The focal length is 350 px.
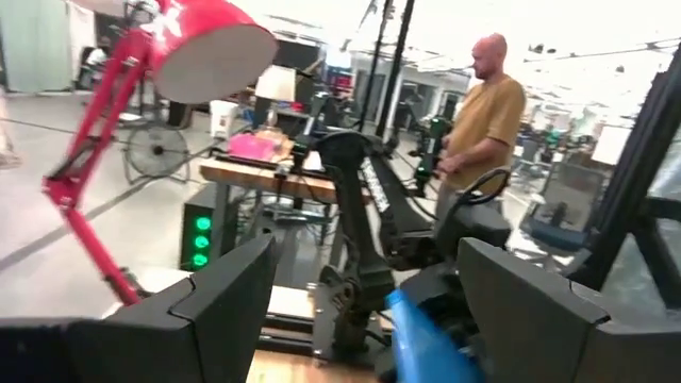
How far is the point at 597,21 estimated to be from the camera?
4224mm

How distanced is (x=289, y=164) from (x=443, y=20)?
4031mm

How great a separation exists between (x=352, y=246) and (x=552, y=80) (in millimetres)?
5168

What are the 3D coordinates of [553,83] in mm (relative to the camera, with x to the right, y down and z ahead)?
(2839, -1493, 4590)

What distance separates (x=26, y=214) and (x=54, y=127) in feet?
7.908

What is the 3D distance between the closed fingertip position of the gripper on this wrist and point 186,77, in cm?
29.5

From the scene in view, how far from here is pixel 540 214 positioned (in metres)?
3.174

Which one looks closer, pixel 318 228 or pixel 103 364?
pixel 103 364

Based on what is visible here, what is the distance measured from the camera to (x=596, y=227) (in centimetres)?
54.9

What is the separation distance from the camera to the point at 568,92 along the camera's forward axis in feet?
14.861

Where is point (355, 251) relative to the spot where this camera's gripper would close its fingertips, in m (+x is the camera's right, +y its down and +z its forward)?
(0.011, 0.074, 0.451)

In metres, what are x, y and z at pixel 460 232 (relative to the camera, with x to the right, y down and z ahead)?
(0.128, 0.041, 0.374)

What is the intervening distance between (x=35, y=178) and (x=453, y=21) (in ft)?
16.552

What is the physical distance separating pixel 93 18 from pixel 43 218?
355.1 centimetres

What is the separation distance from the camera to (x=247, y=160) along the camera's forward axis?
170.4 centimetres

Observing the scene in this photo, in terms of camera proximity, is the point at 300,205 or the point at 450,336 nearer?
the point at 450,336

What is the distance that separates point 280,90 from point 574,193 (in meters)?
2.700

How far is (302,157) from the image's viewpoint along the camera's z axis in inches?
65.79

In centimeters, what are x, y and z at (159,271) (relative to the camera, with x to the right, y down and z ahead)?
(-37.1, 15.6, 69.1)

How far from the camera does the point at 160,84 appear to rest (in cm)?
31.7

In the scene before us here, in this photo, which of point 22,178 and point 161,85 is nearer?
point 161,85

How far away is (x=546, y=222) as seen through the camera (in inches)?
123.57

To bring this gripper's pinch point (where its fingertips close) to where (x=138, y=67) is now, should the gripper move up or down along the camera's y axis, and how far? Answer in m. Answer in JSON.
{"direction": "up", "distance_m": 0.161}

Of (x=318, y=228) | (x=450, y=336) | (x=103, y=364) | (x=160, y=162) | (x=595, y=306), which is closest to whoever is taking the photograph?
(x=103, y=364)

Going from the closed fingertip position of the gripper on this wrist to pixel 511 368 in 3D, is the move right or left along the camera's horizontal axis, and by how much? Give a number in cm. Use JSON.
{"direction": "right", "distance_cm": 3.0}

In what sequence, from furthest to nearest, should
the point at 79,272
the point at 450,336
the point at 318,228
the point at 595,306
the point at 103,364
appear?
the point at 318,228 → the point at 79,272 → the point at 450,336 → the point at 595,306 → the point at 103,364

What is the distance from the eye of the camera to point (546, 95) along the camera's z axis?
4634mm
